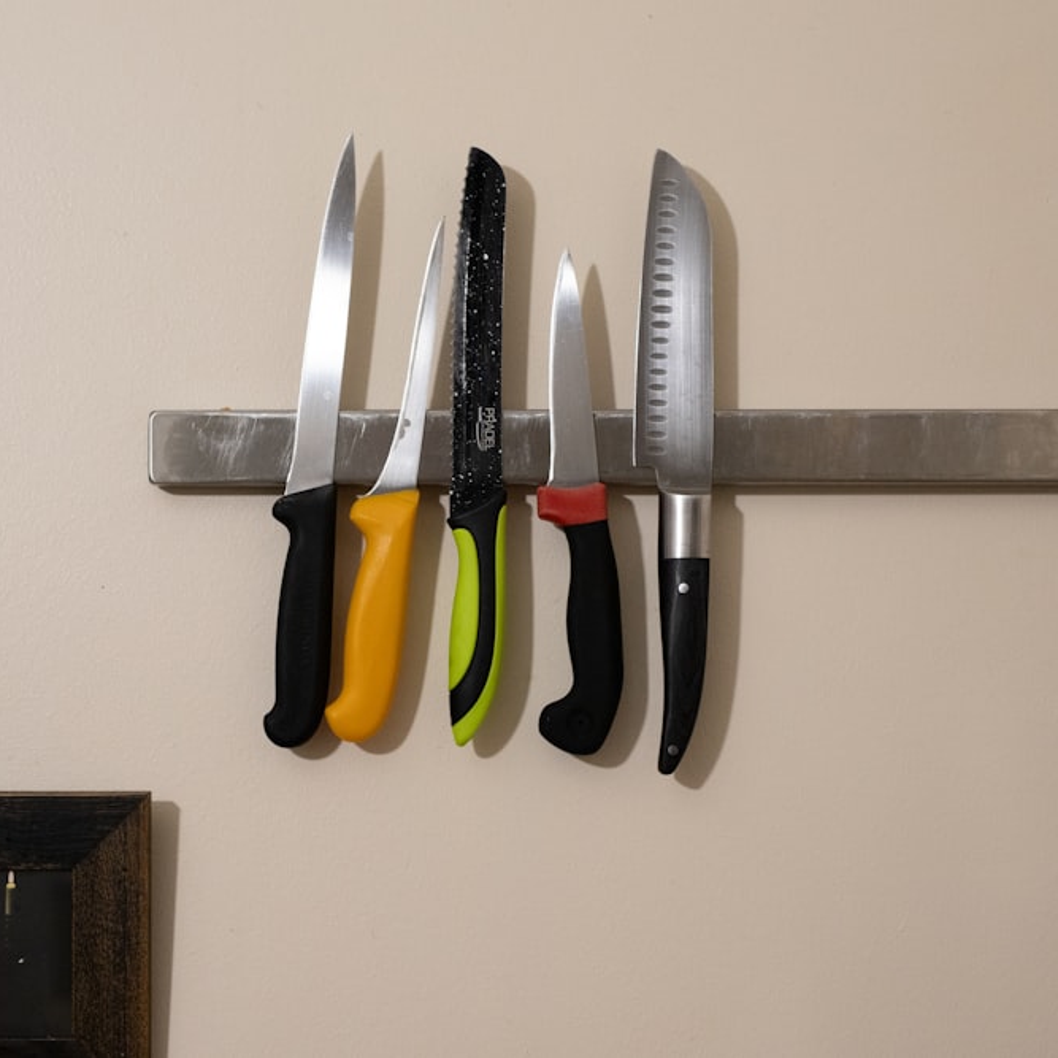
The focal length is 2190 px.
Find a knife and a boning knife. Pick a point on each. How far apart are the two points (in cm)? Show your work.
Knife: pixel (676, 432), depth ~ 107.5 cm
Boning knife: pixel (316, 479), depth ~ 107.2 cm
Offset in the image plane ~ 17.8 cm
Depth offset = 107.5 - 107.2 = 0.3 cm
Distance = sqrt(offset in the image plane**2 + depth offset**2) = sqrt(17.8**2 + 0.3**2) = 17.8 cm
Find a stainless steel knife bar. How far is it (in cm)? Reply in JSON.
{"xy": [735, 449], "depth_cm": 108.1}
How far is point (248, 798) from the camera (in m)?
1.096
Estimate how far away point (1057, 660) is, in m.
1.104
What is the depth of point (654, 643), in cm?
109.8
